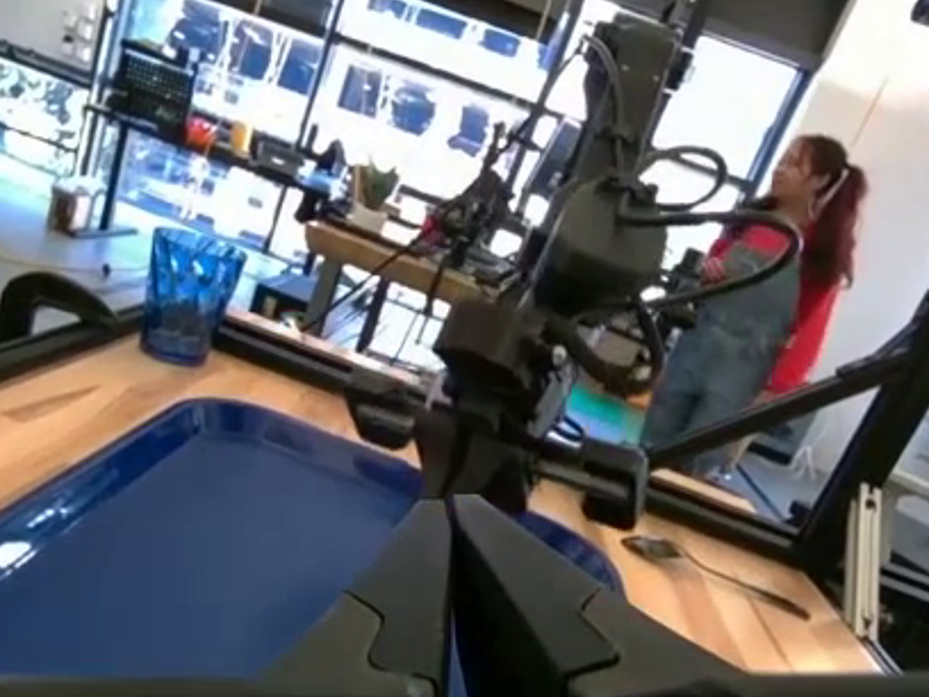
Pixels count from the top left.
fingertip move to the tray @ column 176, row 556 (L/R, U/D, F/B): Left 127 millimetres, then down 172 millimetres, then forward 269 millimetres.
